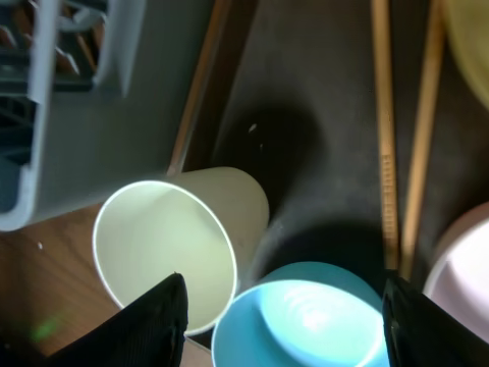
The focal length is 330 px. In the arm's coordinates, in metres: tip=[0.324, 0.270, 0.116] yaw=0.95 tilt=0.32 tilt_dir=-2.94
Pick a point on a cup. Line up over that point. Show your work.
Cup: at (180, 224)
Going straight down, the gripper lands at: (327, 197)
Error right in the image: about -0.084 m
Error up in the image: about -0.015 m
Image right, in the arm's axes = (cos(yaw), sin(yaw)) = (cos(0.95), sin(0.95)) = (0.582, 0.813)
Image up, in the arm's axes = (-sin(yaw), cos(yaw)) = (-0.813, 0.582)
Move = error right * image right + error up * image up = -0.084 * (0.582, 0.813) + (-0.015) * (-0.813, 0.582) = (-0.037, -0.077) m
New position = tip + move = (0.324, 0.270) + (-0.037, -0.077) = (0.287, 0.193) m
Distance to move = sqrt((-0.037)^2 + (-0.077)^2) = 0.085 m
Lined up before moving (within 0.02 m)? 0.085 >= 0.02, so no
